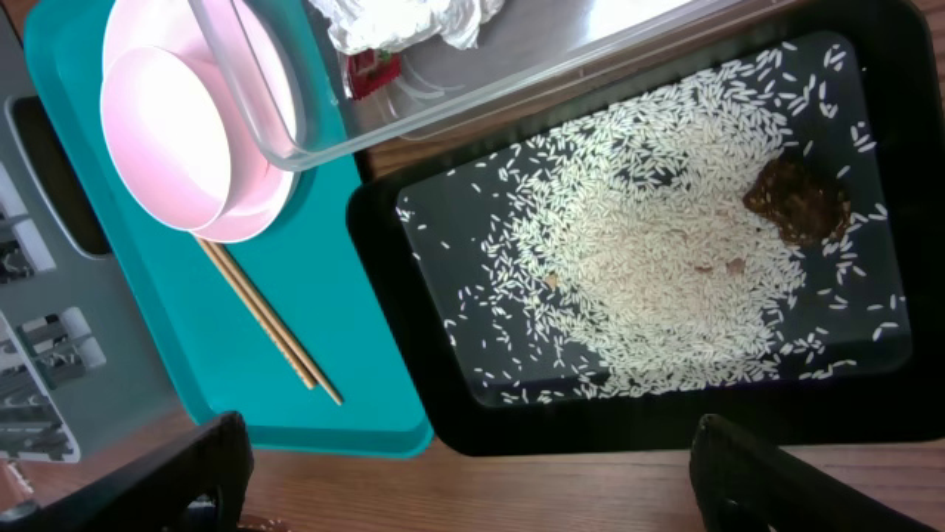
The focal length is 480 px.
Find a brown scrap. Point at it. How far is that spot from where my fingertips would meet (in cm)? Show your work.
Where the fingertips would meet: at (467, 440), depth ~ 9.5 cm
Brown scrap: at (799, 200), depth ~ 20.5 cm
Ahead = object depth - fingertip depth = 20.5 - 9.5 = 11.0 cm
Right of the fingertips ~ 14.3 cm
Down from the fingertips ~ -6.2 cm
Total distance = sqrt(ahead**2 + right**2 + down**2) = sqrt(11.0**2 + 14.3**2 + (-6.2)**2) = 19.1 cm
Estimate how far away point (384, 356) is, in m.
0.368
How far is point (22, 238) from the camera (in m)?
0.410
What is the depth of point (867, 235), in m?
0.217
